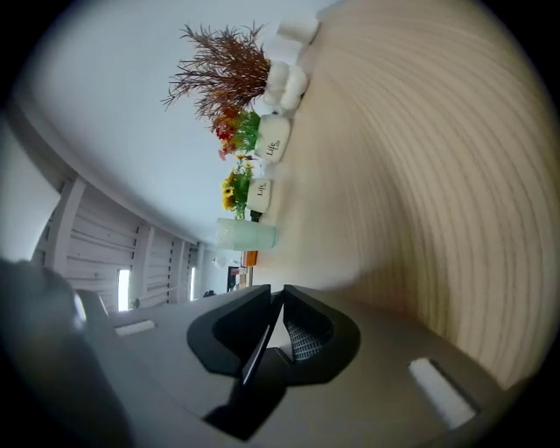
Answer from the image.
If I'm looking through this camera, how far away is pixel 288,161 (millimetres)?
around 269 millimetres
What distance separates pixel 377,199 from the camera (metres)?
around 0.066 metres
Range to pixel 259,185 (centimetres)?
around 43.4 centimetres
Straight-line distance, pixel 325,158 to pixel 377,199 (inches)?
around 3.2 inches
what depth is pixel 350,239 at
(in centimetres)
around 8.4 centimetres
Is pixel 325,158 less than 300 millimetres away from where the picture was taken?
yes
